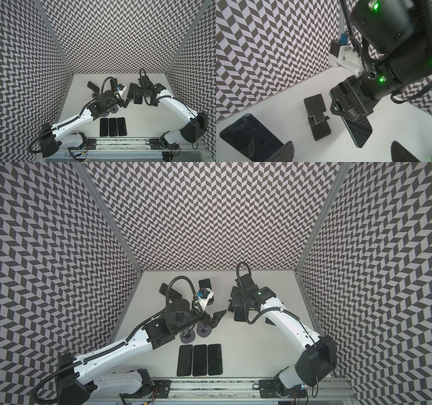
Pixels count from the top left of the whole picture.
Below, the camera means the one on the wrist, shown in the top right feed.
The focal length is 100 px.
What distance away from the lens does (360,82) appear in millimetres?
164

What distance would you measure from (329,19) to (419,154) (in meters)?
0.755

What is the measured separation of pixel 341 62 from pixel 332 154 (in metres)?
0.307

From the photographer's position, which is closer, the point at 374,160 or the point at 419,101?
the point at 374,160

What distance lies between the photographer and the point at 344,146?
1.130 feet

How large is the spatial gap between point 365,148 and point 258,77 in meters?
0.554

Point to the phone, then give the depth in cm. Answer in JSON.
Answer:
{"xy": [359, 130], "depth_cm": 23.2}

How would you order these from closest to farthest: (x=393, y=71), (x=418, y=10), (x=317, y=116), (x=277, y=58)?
(x=418, y=10)
(x=393, y=71)
(x=317, y=116)
(x=277, y=58)

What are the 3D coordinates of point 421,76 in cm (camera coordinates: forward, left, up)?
(9.9, -11.2, 0.6)

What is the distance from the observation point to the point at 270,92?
22.85 inches

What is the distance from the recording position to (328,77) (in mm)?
676

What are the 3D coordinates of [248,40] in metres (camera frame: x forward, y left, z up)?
(0.439, 0.285, 0.143)

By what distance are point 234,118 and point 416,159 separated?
0.620 m

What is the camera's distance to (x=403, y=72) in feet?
0.354

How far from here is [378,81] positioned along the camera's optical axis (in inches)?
5.32

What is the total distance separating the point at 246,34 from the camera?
1.404 ft

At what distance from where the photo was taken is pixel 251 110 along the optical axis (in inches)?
19.56

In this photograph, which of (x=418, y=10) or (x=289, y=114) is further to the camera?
(x=289, y=114)
